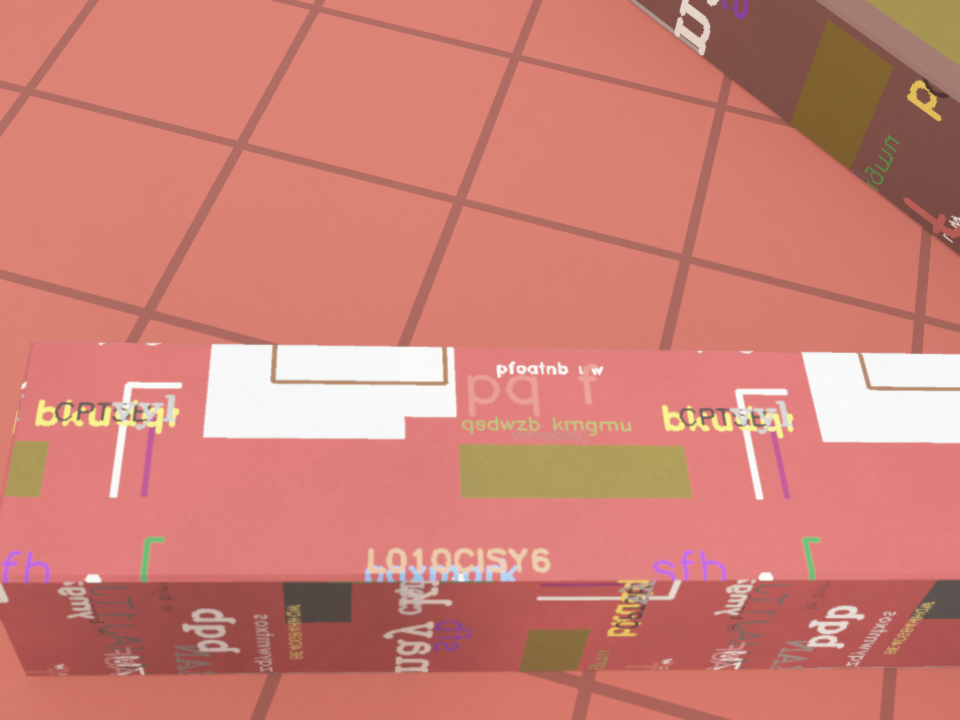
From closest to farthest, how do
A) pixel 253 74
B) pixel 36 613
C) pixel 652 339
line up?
pixel 36 613
pixel 652 339
pixel 253 74

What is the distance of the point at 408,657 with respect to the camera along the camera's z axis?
0.227 m

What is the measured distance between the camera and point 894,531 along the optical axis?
0.216 meters

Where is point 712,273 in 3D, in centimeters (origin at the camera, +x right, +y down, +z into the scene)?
(5.1, -1.9, 29.5)

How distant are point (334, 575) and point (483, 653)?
3.7 centimetres

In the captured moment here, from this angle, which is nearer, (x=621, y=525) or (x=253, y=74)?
(x=621, y=525)

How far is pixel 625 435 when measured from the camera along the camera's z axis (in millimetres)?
223

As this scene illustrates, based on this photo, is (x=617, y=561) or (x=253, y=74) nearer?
(x=617, y=561)

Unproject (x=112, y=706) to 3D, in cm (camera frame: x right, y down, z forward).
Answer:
(-6.2, 5.8, 22.5)

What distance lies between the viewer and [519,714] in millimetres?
230

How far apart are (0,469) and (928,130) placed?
206mm

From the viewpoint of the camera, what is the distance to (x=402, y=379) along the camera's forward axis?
8.92 inches

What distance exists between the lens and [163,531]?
205mm

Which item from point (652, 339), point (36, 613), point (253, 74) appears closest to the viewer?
point (36, 613)

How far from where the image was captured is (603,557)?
8.23 inches

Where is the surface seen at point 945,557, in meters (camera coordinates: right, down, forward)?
(0.075, 0.032, 0.214)

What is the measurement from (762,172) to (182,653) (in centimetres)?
17.6

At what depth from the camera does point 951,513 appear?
0.219m

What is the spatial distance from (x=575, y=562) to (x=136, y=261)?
12.7cm

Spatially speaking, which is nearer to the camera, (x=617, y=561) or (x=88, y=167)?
(x=617, y=561)

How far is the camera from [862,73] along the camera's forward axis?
0.300m

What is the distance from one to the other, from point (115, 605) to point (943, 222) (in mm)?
200

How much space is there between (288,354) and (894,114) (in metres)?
0.154
